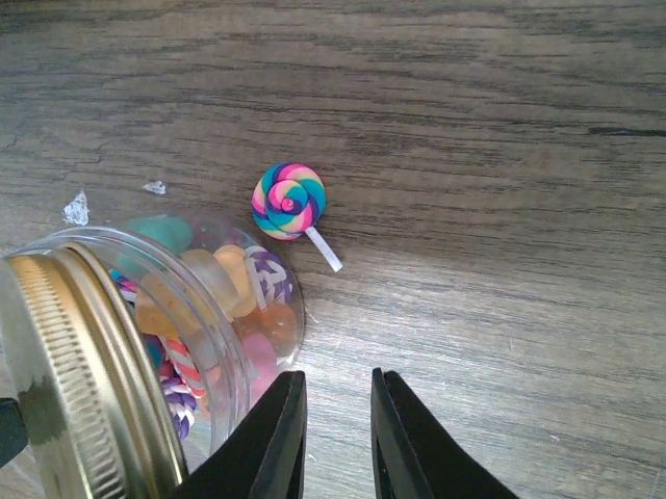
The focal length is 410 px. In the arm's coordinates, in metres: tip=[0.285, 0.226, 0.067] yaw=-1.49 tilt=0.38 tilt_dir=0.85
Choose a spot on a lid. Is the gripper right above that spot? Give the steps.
Lid: pixel (102, 437)
Going straight down, the gripper lands at: (377, 321)
Gap right in the picture ≈ -0.034 m
Gap up in the picture ≈ 0.005 m (as if seen from straight overhead; perspective puts the point's pixel below the landing spot)
Picture right, in the arm's axes = (cos(yaw), sin(yaw)) = (cos(-1.49), sin(-1.49)) = (0.081, -0.997)
Picture up, in the arm's axes = (-sin(yaw), cos(yaw)) = (0.997, 0.081)
Move = gap right × picture right + gap up × picture up = -0.034 × (0.081, -0.997) + 0.005 × (0.997, 0.081) = (0.002, 0.034) m
Goal = tip + move = (0.285, 0.226) + (0.002, 0.034) = (0.287, 0.260) m
Distance to move = √(0.002² + 0.034²) = 0.034 m
Lined up (within 0.02 m)? 0.034 ≥ 0.02, so no
